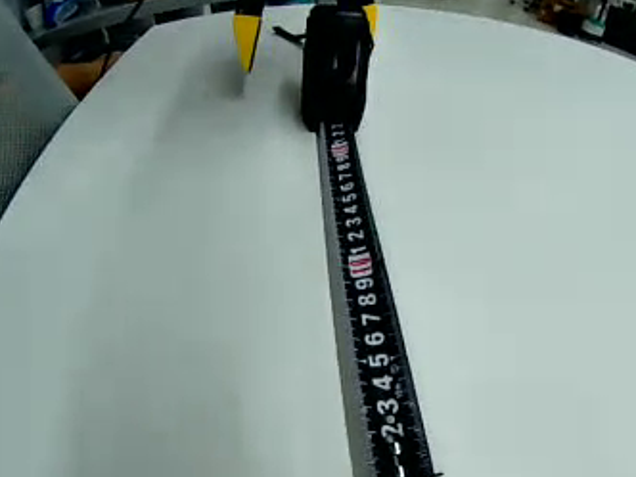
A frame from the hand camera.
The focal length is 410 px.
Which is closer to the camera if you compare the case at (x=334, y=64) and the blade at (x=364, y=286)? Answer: The blade
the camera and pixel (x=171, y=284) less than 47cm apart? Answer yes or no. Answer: Yes
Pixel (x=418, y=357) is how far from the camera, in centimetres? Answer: 16.5cm
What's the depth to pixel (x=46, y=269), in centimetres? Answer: 20.9cm
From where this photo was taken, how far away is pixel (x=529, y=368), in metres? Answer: 0.159m
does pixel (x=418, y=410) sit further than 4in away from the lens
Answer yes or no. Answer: Yes
